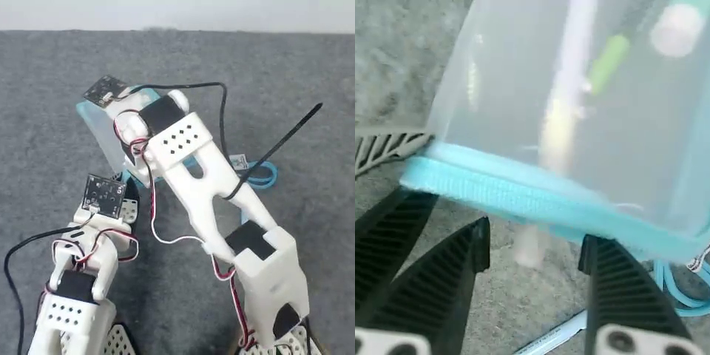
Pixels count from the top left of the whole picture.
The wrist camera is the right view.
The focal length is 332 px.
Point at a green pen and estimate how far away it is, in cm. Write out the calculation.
Pixel: (608, 63)
Endpoints: (610, 37), (628, 49)
Apparent span = √((628 - 610)² + (49 - 37)²) = 22 px
Real span ≈ 1.2 cm
Distance from the camera = focal length · real span / apparent span = 332 · 1.2 / 22 = 18.1 cm
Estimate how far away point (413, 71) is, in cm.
19.3
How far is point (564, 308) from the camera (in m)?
0.24
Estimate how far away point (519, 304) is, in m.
0.24
